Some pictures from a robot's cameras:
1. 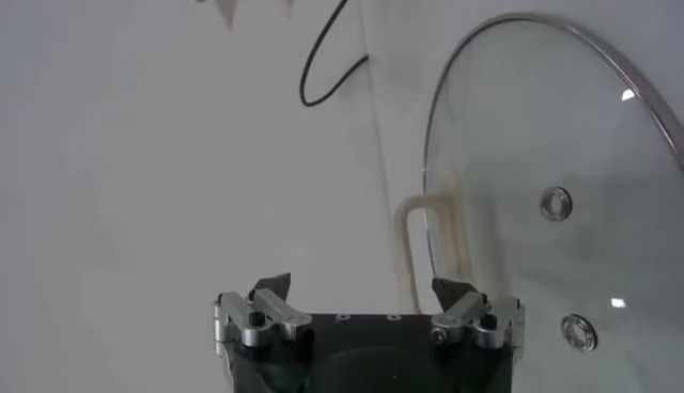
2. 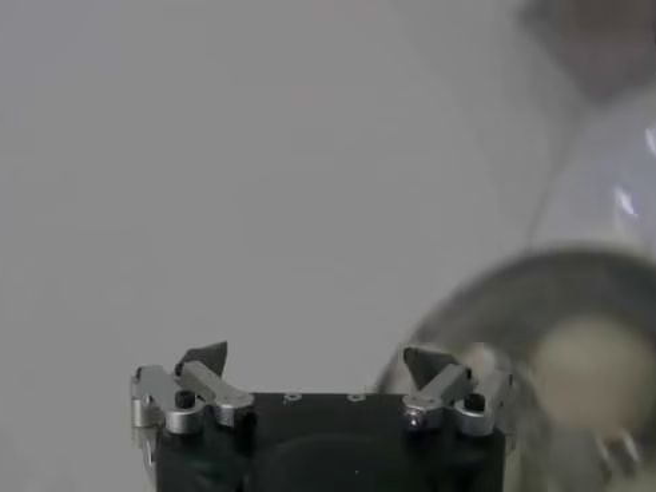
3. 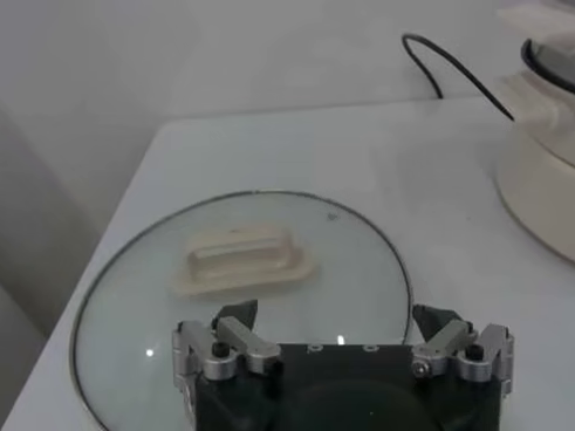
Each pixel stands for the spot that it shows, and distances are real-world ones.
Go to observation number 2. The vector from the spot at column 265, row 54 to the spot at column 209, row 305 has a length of 321 millimetres.
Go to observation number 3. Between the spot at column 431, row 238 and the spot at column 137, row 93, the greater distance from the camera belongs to the spot at column 137, row 93.
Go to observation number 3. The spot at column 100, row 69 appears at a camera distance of 587 millimetres.
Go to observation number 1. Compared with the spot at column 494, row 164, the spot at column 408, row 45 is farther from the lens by 158 millimetres.
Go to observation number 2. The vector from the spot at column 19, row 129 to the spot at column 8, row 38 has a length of 104 millimetres.
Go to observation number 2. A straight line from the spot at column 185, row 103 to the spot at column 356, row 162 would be 227 millimetres long.
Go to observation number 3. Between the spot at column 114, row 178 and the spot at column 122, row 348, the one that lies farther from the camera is the spot at column 114, row 178.
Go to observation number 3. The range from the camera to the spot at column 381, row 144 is 527 millimetres.
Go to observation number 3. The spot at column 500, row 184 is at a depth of 412 millimetres.
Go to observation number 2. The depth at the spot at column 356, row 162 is 584 millimetres.
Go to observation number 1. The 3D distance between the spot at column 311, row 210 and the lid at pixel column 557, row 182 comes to 459 millimetres.
